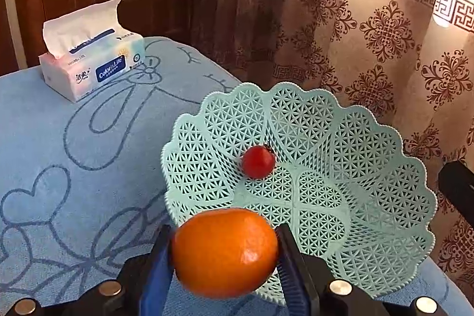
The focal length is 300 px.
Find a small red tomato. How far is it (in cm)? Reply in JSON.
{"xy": [258, 161], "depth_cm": 24.8}
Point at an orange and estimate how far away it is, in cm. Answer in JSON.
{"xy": [223, 252], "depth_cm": 9.8}
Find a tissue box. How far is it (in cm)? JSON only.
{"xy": [83, 68], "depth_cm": 31.8}
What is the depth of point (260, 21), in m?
0.86
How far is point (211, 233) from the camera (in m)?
0.10
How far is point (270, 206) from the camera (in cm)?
24.2
